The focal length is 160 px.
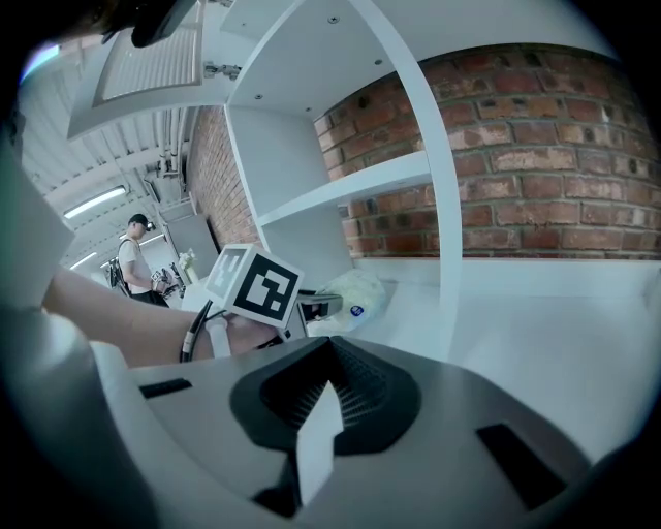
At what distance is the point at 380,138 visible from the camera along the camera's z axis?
337 millimetres

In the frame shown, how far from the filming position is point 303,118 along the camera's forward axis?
0.307 meters

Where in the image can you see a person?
(131,258)

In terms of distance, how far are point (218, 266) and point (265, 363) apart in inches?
5.07

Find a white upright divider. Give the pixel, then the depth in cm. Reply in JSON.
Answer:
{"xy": [440, 208], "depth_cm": 8.8}

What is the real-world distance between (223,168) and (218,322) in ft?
4.425

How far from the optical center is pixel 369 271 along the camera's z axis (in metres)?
0.435

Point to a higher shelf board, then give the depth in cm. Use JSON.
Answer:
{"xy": [351, 183], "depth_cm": 12.2}

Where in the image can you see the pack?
(353, 294)

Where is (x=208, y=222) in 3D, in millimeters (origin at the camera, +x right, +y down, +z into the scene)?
(-1789, -548, 1873)

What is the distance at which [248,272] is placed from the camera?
0.128m

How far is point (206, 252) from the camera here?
5.645 feet

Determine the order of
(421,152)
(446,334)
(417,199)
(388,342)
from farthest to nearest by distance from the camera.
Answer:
1. (417,199)
2. (388,342)
3. (446,334)
4. (421,152)

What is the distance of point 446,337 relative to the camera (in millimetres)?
117

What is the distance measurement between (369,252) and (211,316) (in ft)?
1.523

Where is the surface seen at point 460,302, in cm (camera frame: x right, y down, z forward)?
(25.2, 8.2, 25.0)

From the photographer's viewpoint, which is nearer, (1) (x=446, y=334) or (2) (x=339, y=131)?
(1) (x=446, y=334)

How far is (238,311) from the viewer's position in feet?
0.387

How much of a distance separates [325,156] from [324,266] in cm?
36.3

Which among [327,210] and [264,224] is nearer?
[264,224]

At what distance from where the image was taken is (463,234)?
1.040ft
